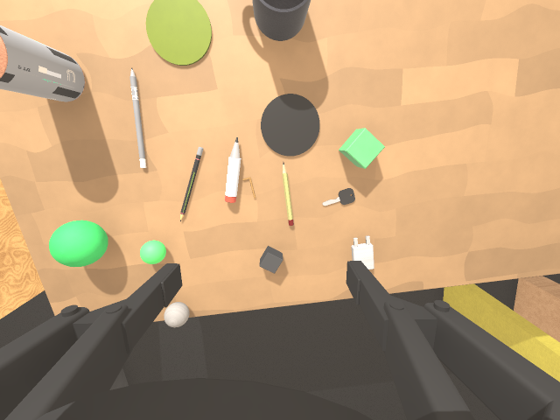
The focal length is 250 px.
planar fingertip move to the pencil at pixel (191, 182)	13.8 centimetres left and 0.6 centimetres up
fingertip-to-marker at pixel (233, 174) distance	29.2 centimetres
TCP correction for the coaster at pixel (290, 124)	2.2 centimetres right and 9.6 centimetres up
